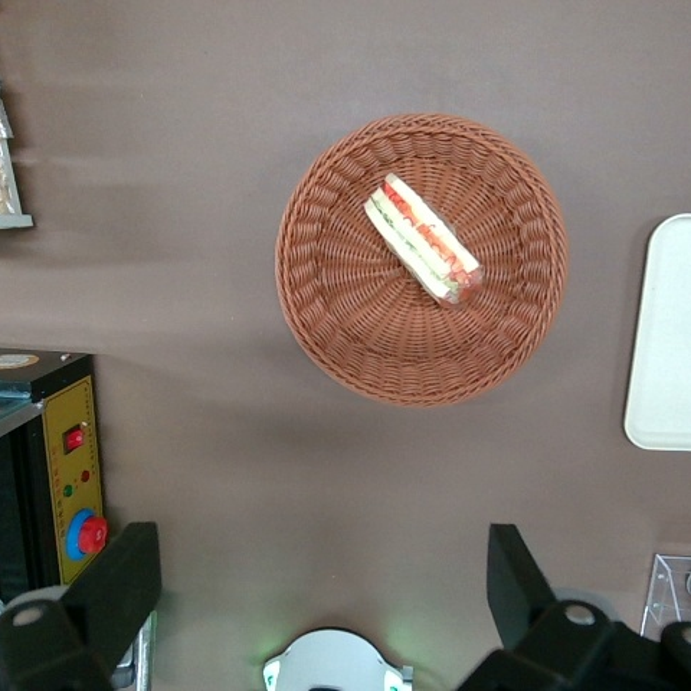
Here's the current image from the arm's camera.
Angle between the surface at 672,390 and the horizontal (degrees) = 0 deg
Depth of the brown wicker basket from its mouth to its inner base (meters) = 0.048m
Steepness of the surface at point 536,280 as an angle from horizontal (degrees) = 56 deg
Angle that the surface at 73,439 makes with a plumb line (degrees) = 0 deg
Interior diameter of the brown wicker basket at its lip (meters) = 0.276m
